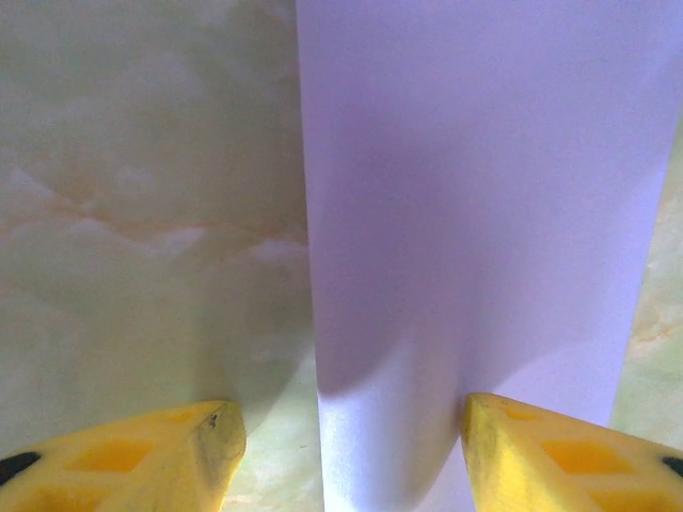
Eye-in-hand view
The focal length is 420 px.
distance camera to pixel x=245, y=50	3 inches.
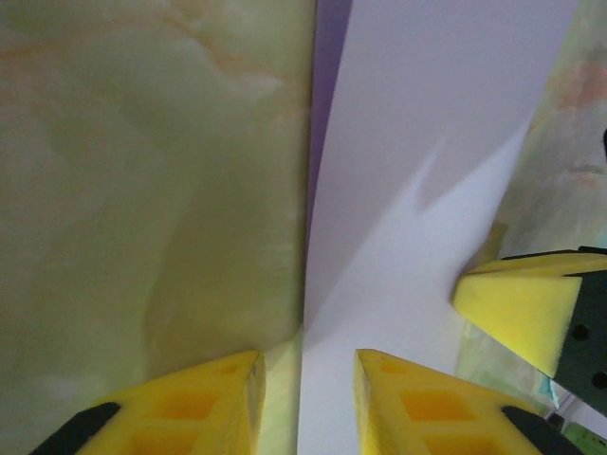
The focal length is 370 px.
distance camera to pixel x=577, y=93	7 inches.
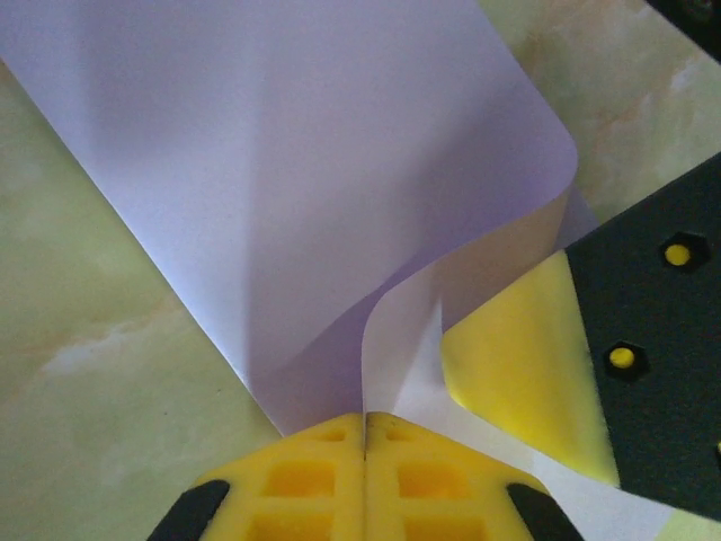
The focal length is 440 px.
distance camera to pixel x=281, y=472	3 inches.
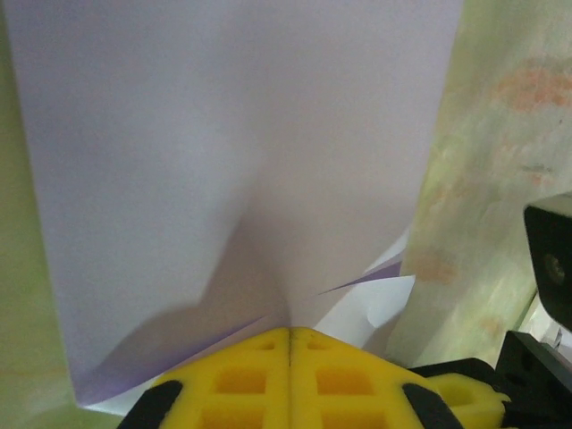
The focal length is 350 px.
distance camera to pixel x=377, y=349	5 inches.
